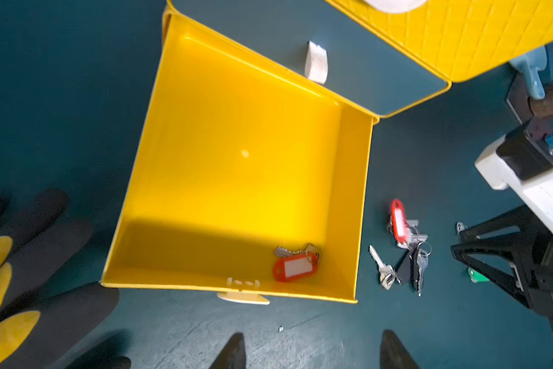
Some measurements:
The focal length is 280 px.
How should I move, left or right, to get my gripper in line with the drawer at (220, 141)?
My answer: left.

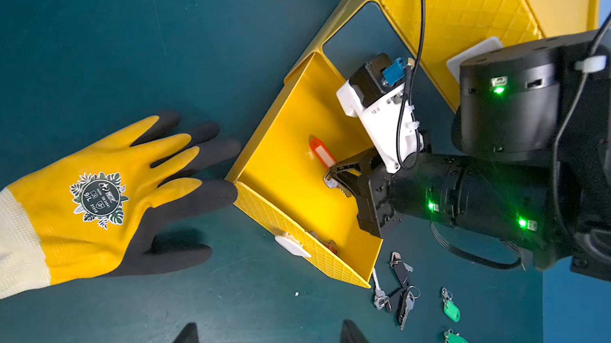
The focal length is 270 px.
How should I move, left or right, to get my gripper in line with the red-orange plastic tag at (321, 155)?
My answer: right.

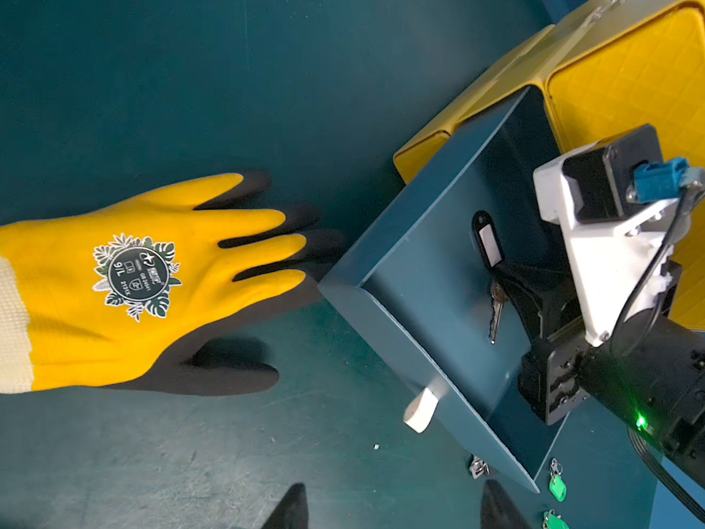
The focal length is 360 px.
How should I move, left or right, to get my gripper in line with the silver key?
My answer: right.

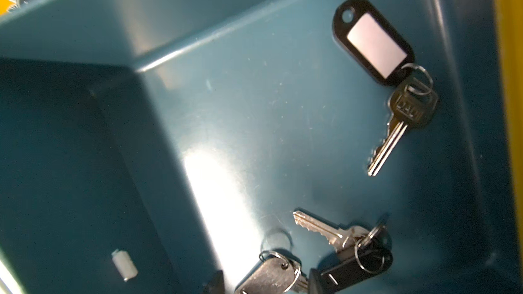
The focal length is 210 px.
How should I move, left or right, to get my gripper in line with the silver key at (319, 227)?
My answer: right.

